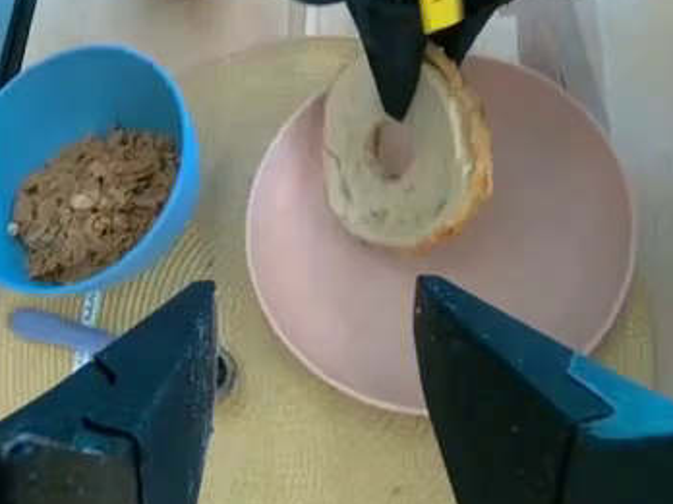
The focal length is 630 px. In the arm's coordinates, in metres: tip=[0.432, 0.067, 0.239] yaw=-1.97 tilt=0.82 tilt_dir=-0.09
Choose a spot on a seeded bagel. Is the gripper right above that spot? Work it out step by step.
Seeded bagel: pixel (405, 157)
Where the gripper would land: (429, 415)
Gap right in the image ≈ 0.005 m (measured parallel to the ground, though from here the point appears left of the landing spot)
Gap up in the image ≈ 0.124 m
Image right, in the arm's axes = (cos(yaw), sin(yaw)) = (cos(-1.97), sin(-1.97)) = (-0.389, -0.921)
Image up, in the arm's axes = (-sin(yaw), cos(yaw)) = (0.921, -0.389)
Move = gap right × image right + gap up × image up = 0.005 × (-0.389, -0.921) + 0.124 × (0.921, -0.389) = (0.112, -0.053) m
Target = tip + move = (0.432, 0.067) + (0.112, -0.053) = (0.544, 0.014) m
Length of the move = √(0.112² + (-0.053)²) = 0.124 m
Lined up (within 0.02 m)? 0.124 ≥ 0.02, so no
